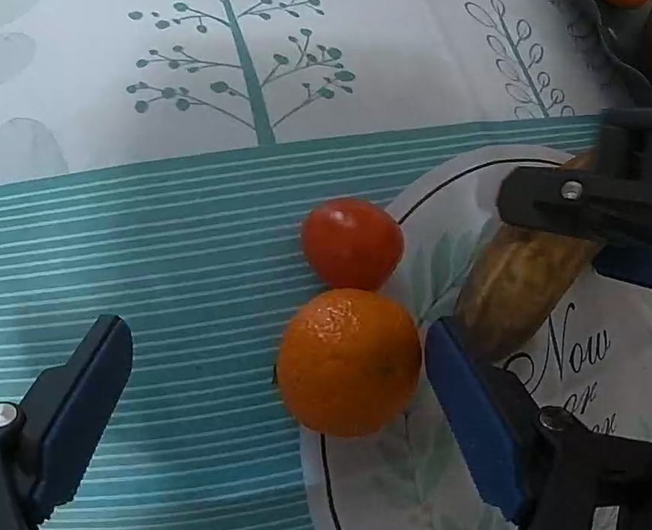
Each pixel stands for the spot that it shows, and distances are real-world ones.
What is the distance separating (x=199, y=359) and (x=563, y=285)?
0.12 m

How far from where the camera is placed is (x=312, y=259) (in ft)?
0.44

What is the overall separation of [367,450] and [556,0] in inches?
9.83

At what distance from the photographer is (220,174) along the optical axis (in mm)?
148

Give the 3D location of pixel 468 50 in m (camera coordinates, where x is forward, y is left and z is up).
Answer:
(0.185, -0.066, 0.093)

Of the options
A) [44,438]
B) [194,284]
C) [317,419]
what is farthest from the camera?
[194,284]

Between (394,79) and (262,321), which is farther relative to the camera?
(394,79)

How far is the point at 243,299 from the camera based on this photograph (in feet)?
0.46

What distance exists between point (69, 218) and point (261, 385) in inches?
3.18

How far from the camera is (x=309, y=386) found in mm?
110

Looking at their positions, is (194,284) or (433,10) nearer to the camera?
(194,284)

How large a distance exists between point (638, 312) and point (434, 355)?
12.8 cm

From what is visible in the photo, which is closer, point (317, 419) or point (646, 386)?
point (317, 419)

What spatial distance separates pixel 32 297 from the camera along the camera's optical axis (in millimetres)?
125

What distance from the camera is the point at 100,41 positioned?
14.8 centimetres

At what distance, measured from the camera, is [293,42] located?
0.542 ft

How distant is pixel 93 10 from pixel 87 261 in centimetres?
10.5

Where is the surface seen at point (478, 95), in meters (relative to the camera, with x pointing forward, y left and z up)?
(0.180, -0.066, 0.069)

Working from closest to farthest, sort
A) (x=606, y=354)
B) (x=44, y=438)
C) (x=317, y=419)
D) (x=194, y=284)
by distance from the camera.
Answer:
(x=44, y=438)
(x=317, y=419)
(x=194, y=284)
(x=606, y=354)

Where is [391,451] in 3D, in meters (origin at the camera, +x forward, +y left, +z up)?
(0.142, -0.022, -0.061)

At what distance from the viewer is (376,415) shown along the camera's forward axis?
0.12 metres

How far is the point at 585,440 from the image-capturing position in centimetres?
7.5

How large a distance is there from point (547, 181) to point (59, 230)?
0.493 feet
